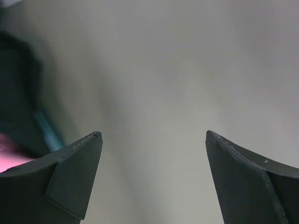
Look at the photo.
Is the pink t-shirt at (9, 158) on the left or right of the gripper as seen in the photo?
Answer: left
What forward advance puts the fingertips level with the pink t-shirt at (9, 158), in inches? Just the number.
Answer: 1.7
